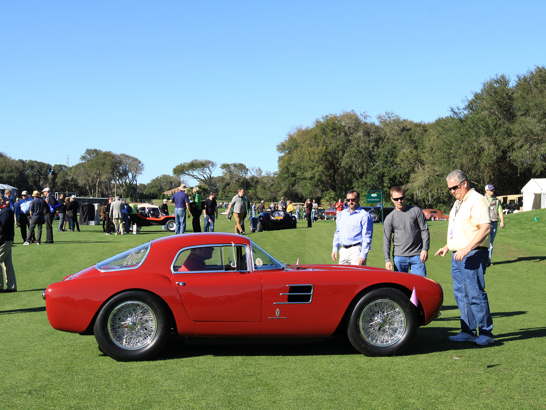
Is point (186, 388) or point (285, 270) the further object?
point (285, 270)

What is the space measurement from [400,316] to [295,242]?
12.9m

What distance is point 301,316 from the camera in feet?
15.8

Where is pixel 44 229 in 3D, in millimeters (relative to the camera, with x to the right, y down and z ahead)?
(-12131, 1287, 24263)

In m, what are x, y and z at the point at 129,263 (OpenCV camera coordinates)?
(-1.56, 0.64, 5.00)

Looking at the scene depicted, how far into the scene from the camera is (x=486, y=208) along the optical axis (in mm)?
5314

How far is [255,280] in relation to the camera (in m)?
4.84

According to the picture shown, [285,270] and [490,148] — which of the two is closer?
[285,270]

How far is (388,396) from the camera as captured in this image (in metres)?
3.78

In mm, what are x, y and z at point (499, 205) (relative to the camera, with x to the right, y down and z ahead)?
(6340, 6, 13086)

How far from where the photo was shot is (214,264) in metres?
4.99

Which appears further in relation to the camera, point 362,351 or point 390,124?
point 390,124

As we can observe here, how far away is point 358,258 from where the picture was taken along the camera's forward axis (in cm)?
669

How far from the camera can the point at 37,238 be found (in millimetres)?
18912

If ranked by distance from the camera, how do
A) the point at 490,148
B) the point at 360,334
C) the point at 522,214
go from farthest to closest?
the point at 490,148
the point at 522,214
the point at 360,334

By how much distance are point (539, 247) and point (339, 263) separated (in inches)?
538

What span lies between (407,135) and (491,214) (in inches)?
2035

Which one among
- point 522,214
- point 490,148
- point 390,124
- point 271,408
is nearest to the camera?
point 271,408

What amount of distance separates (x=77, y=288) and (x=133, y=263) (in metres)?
0.61

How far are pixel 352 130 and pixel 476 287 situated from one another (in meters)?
57.6

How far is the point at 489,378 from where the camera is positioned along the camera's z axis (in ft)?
13.8

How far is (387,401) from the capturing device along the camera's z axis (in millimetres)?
3649

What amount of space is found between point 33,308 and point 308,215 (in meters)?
20.2
